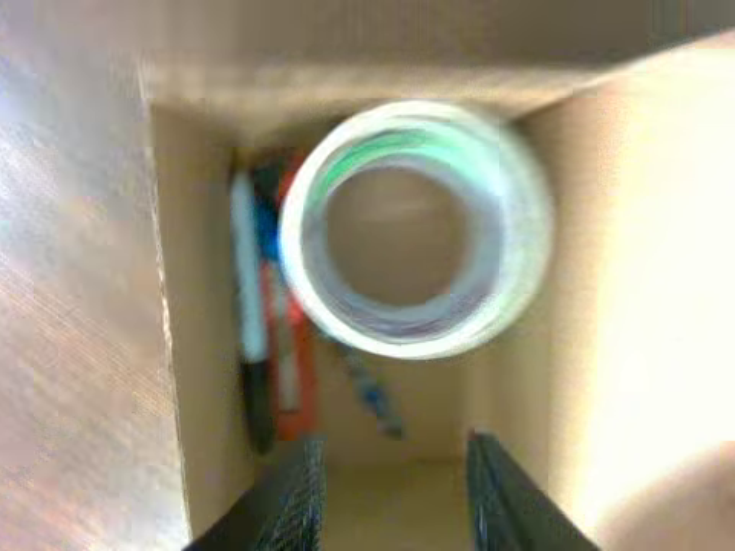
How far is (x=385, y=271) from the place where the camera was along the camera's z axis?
246mm

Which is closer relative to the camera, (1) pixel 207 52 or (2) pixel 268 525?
(2) pixel 268 525

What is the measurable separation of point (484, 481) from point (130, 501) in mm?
260

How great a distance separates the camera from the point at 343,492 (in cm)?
25.5

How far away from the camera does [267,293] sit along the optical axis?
0.24 meters

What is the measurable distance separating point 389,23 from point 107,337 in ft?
0.66

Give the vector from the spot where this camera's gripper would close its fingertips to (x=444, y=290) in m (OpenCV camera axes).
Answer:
(0.034, -0.027, 0.153)

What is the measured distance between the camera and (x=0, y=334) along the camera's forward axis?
0.829 feet

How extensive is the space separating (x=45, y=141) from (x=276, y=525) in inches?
9.25

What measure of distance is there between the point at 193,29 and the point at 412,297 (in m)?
0.16

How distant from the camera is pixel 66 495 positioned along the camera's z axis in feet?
0.89

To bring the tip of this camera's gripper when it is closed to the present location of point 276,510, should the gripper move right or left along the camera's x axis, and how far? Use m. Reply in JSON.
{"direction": "left", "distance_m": 0.017}

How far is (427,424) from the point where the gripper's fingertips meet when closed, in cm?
17.7

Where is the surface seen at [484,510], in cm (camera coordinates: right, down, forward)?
(1.9, 3.7, 7.7)

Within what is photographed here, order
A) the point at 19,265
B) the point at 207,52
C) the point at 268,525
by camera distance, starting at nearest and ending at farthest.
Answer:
the point at 268,525
the point at 207,52
the point at 19,265

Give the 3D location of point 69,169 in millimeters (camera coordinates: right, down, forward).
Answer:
(-136, -49, 235)

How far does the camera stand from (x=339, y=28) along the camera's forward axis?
0.729 feet

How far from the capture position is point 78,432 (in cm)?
26.4

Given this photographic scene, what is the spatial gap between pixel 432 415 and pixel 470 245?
0.09m

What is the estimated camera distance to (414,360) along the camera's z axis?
25.6cm

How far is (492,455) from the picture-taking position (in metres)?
0.08

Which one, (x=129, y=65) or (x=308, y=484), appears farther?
(x=129, y=65)

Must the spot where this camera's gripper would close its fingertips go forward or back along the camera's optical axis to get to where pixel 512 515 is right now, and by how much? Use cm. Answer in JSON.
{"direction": "back", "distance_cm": 3.2}

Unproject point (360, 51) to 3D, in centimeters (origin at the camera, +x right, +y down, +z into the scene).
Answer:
(-0.3, -10.1, 22.4)

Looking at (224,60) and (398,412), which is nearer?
(224,60)

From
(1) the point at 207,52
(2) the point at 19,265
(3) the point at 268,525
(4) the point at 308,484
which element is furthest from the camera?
(2) the point at 19,265
